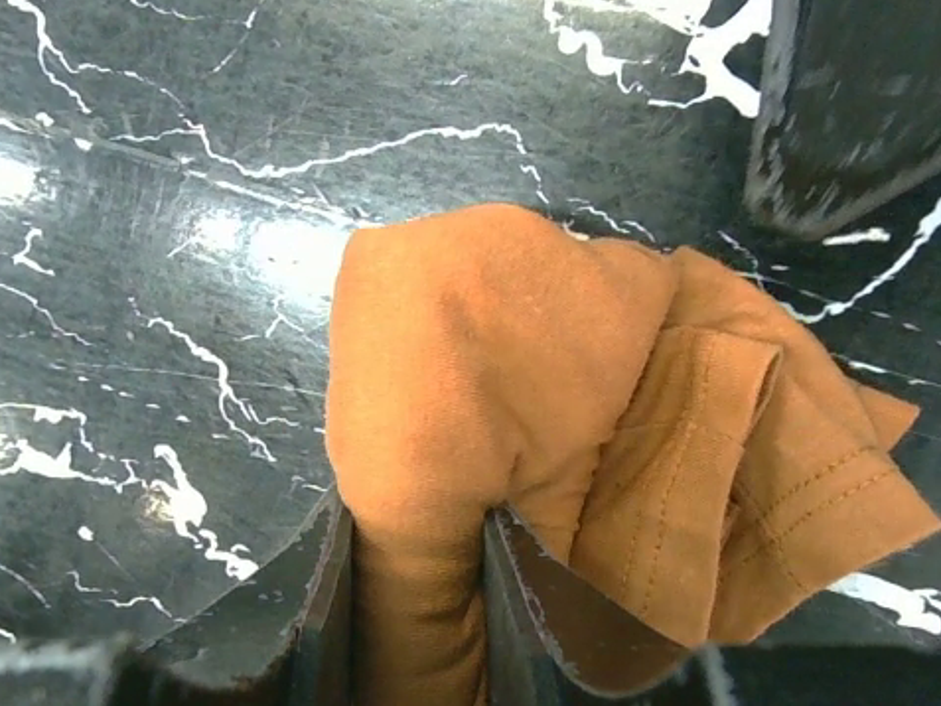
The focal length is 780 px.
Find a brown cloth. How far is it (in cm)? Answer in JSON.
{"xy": [614, 387], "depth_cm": 12.9}
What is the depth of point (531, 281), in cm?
12.1
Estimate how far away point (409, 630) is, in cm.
12.6
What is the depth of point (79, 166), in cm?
17.5
